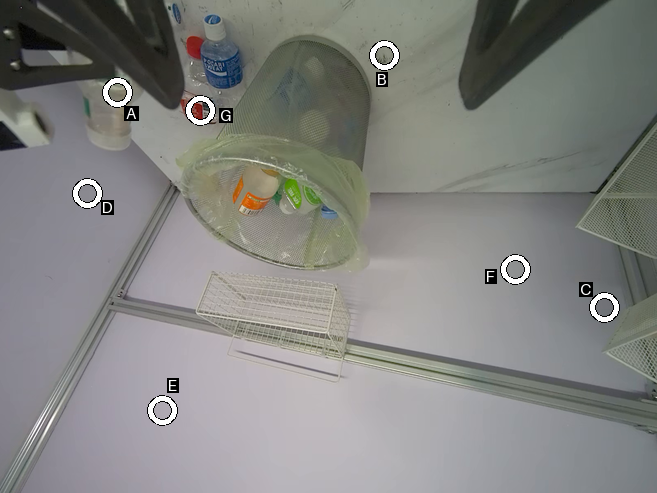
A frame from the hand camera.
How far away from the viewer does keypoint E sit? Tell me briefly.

Approximately 24in.

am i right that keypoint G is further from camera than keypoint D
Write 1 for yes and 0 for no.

0

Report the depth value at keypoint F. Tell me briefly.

That's 23in.

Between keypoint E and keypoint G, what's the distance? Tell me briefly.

Around 24in.

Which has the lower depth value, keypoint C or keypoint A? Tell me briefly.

Keypoint A is closer.

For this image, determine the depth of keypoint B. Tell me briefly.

Keypoint B sits about 18in away.

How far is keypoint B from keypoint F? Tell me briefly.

I'd say 18in.

